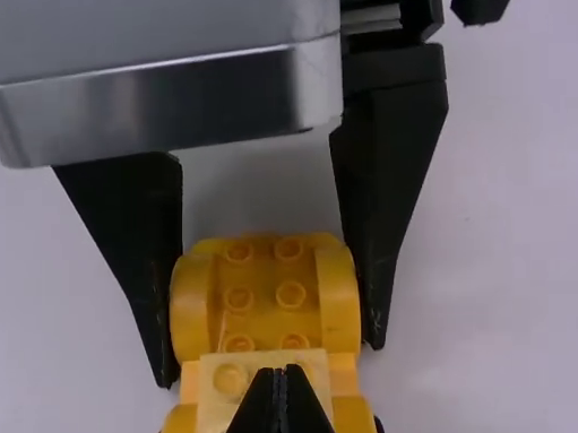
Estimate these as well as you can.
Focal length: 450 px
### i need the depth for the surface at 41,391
Approximately 5.7 in.

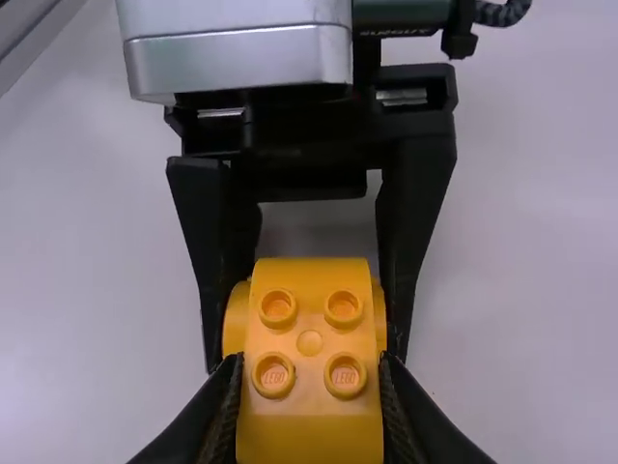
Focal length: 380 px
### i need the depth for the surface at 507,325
Approximately 6.0 in.

